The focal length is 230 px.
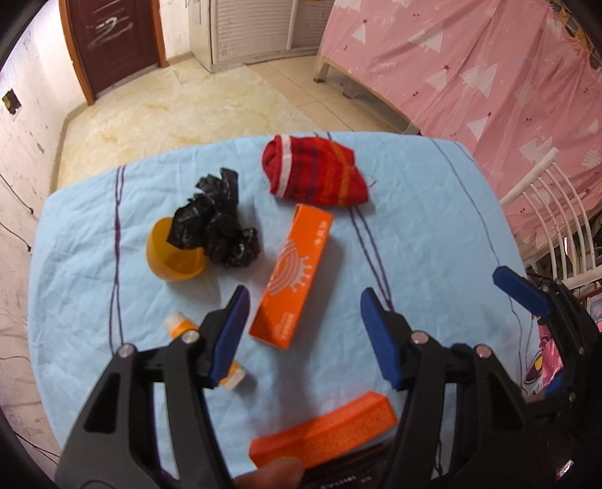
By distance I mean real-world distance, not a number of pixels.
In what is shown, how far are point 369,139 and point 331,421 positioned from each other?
0.835 feet

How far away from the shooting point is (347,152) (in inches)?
7.38

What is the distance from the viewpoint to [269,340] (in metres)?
0.12

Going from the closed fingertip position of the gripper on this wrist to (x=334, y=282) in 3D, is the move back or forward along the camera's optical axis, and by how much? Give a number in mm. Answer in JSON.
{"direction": "forward", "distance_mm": 30}

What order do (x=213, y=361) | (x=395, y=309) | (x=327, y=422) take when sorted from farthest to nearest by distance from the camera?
1. (x=395, y=309)
2. (x=327, y=422)
3. (x=213, y=361)

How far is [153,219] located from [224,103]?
4.983 feet

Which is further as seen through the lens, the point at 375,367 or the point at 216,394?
the point at 375,367

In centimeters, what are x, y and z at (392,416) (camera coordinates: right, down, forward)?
(5.5, 11.2, 10.4)

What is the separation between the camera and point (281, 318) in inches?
4.86

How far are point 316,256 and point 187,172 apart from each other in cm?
13.3

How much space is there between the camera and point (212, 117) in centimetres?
123.9

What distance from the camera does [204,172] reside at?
7.04 inches

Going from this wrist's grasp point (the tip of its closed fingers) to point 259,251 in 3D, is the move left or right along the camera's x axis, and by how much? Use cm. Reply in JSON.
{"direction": "left", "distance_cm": 2.9}

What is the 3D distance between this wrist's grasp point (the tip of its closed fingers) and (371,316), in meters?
0.04

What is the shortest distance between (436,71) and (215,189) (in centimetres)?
138.6

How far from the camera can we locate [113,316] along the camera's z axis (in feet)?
0.39

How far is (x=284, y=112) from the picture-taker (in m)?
1.34

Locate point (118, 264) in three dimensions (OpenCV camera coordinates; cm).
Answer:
(-14.3, 2.1, 13.5)

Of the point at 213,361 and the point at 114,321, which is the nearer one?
the point at 213,361

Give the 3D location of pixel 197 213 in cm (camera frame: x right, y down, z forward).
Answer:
(-6.3, -1.4, 12.6)

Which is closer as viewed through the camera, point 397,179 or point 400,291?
point 400,291

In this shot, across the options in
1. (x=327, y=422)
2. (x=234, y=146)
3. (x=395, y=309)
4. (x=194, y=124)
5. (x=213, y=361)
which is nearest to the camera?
(x=213, y=361)

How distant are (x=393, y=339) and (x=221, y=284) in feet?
0.37

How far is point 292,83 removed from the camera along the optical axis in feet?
4.96

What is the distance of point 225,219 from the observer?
13.1cm

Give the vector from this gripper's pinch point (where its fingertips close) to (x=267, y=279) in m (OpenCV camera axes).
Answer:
(-0.025, -0.006, 0.023)

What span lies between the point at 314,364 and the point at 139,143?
5.095ft
